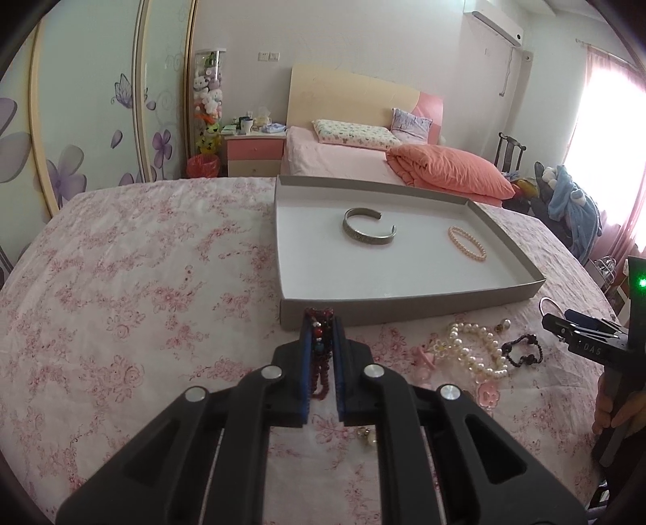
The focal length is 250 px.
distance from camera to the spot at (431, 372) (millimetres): 154
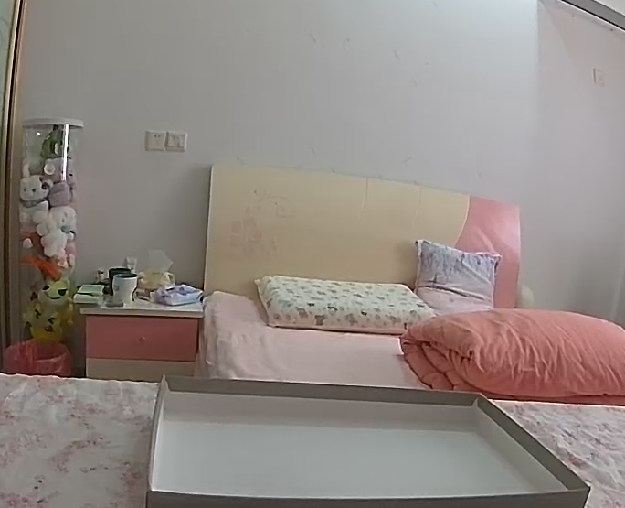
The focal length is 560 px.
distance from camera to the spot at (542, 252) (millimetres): 2768
